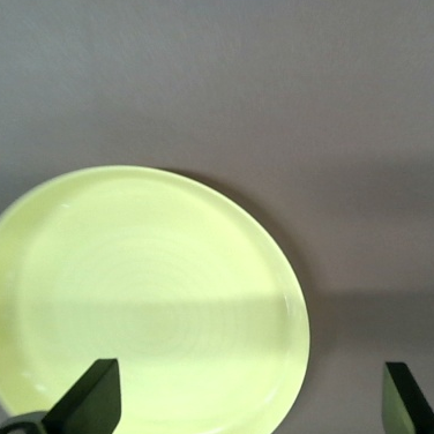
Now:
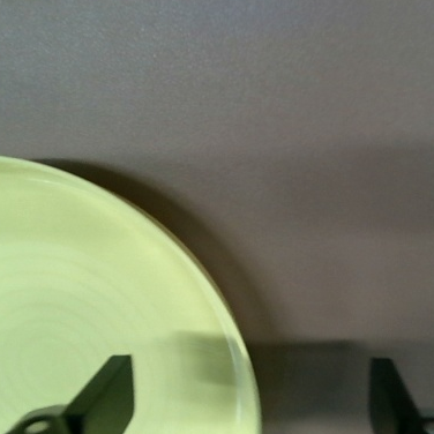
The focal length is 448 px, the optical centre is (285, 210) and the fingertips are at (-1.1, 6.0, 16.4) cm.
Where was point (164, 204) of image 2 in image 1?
[240, 198]
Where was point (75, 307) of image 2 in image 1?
[171, 273]
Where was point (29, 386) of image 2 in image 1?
[129, 332]
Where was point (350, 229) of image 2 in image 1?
[371, 216]
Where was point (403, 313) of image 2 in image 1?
[406, 272]
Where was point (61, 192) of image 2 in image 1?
[169, 190]
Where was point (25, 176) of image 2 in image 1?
[144, 179]
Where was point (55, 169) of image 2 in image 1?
[171, 174]
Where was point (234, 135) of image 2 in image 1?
[290, 151]
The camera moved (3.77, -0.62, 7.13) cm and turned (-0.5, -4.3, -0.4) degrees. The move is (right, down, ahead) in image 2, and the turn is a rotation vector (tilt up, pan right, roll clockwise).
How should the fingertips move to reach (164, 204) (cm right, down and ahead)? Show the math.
In image 1: (240, 198)
Lens distortion: small
Without the rotation = (240, 198) rotated by (0.5, 4.3, 0.4) degrees = (274, 194)
Shift in x = 274 - 164 = 110 px
Pixels from centre = 274 - 285 = -11 px
Depth = (focal length · move right - pixels from centre · move ahead) / shift = (448 · 3.77 - (-11) · 7.13) / 110 = (1688.96 - (-78.43)) / 110 = 1767.39 / 110 = 16.1 cm
Right of the camera = (x - centre x) · depth / focal length = (164 - 285) · 16.1 / 448 = -4.3 cm
Down from the camera = (y - centre y) · depth / focal length = (204 - 210) · 16.1 / 448 = -0.2 cm
Offset = (right, down, depth) - fingertips = (-4.3, -0.2, 16.1) - (-1.1, 6.0, 16.4) = (-3.2, -6.2, -0.3) cm
Would the fingertips close on that exact spot? no
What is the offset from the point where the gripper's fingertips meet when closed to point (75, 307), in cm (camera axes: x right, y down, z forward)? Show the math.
In image 1: (171, 273)
Lens distortion: small
Without the rotation = (171, 273) rotated by (0.5, 4.3, 0.4) degrees = (206, 267)
Shift in x = 206 - 75 = 131 px
Pixels from centre = 206 - 285 = -79 px
Depth = (focal length · move right - pixels from centre · move ahead) / shift = (448 · 3.77 - (-79) · 7.13) / 131 = (1688.96 - (-563.27)) / 131 = 2252.23 / 131 = 17.2 cm
Right of the camera = (x - centre x) · depth / focal length = (75 - 285) · 17.2 / 448 = -8.1 cm
Down from the camera = (y - centre y) · depth / focal length = (307 - 210) · 17.2 / 448 = 3.7 cm
Offset = (right, down, depth) - fingertips = (-8.1, 3.7, 17.2) - (-1.1, 6.0, 16.4) = (-7.0, -2.3, 0.8) cm
Would the fingertips close on that exact spot? no
